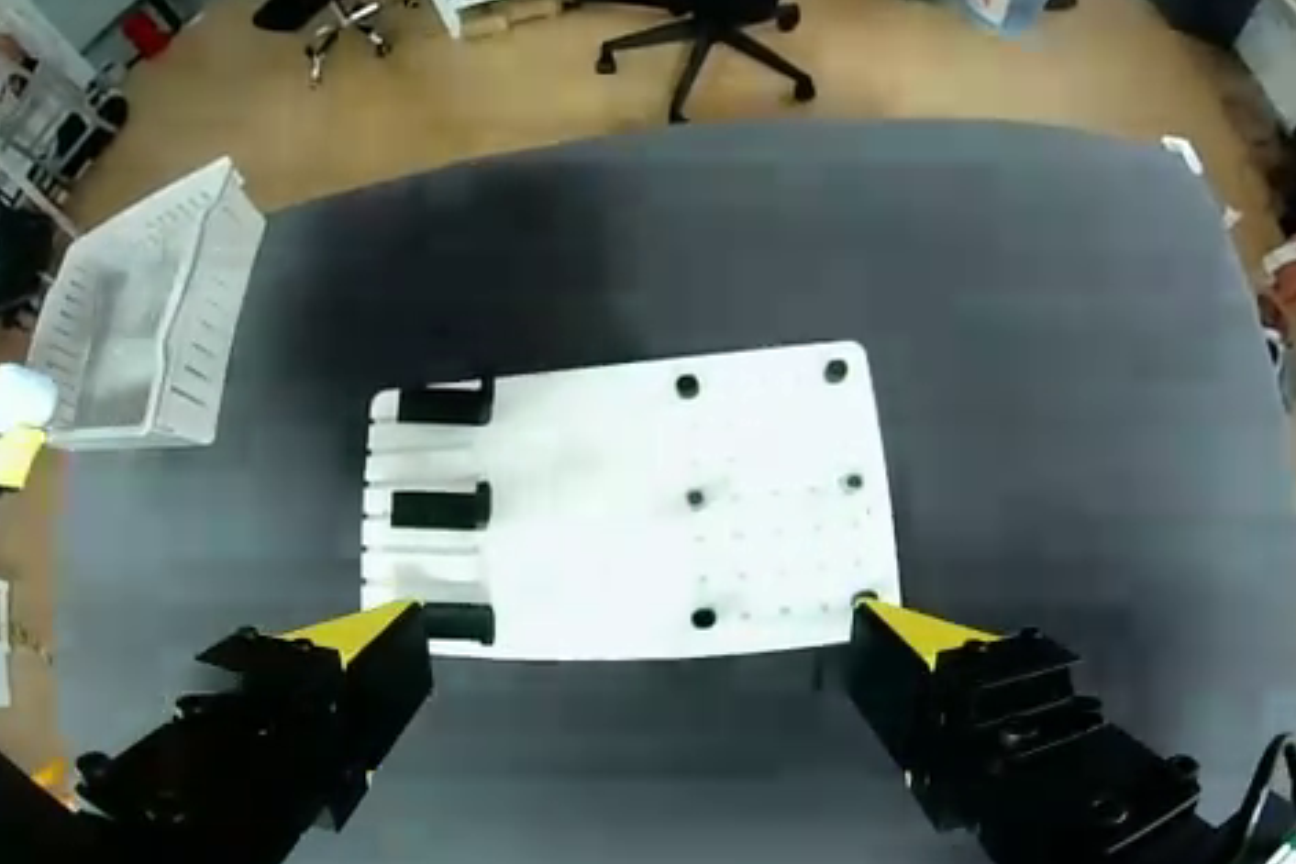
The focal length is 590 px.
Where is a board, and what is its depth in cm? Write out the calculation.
Pixel: (639, 493)
Edges: (608, 366), (638, 659)
Apparent size = √((638 - 608)² + (659 - 366)²) = 295 px
Real size ≈ 15.8 cm
Distance from the camera = focal length × real size / apparent size = 590 × 15.8 / 295 = 31.6 cm
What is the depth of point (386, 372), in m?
0.354
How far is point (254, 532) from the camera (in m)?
0.332
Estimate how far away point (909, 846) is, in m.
0.224
